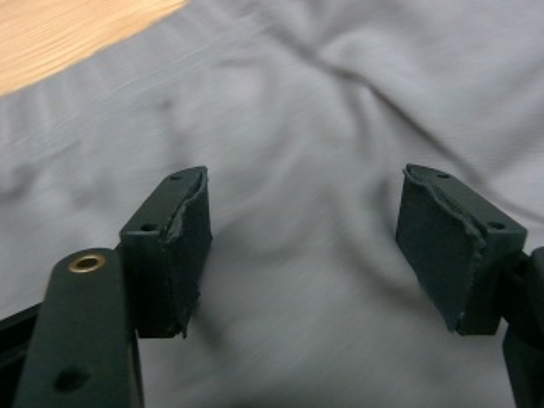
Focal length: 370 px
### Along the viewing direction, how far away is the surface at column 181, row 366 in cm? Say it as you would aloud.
ten centimetres

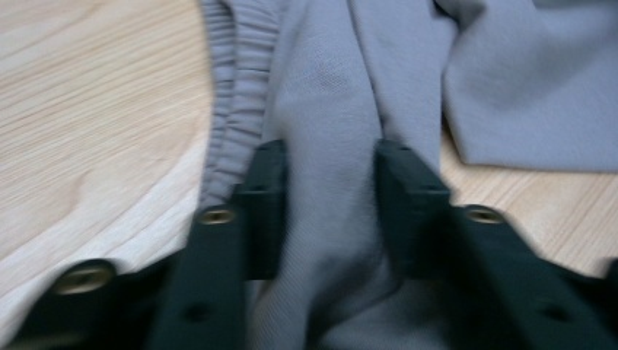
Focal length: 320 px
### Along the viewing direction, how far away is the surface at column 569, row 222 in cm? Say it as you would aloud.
fourteen centimetres

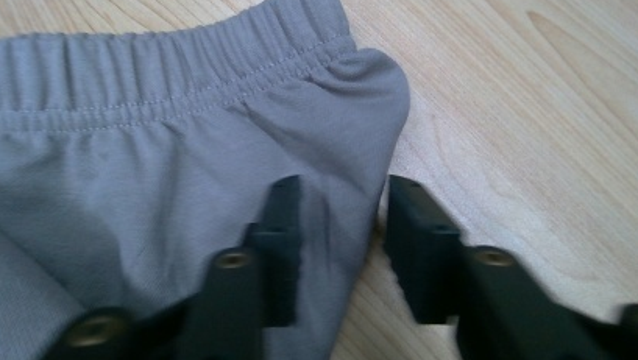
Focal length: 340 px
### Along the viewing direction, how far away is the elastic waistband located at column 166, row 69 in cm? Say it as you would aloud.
eleven centimetres

